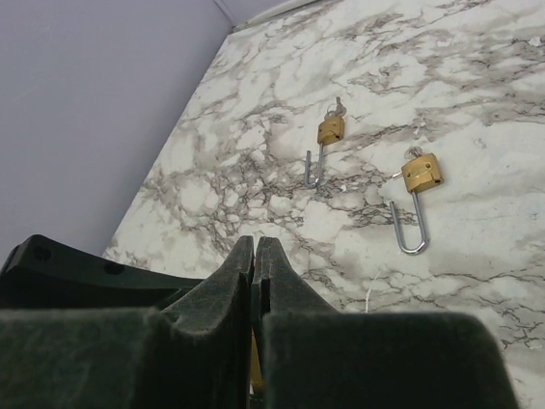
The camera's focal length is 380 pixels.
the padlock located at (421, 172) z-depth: 31.6cm.
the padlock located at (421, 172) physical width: 2.8cm.
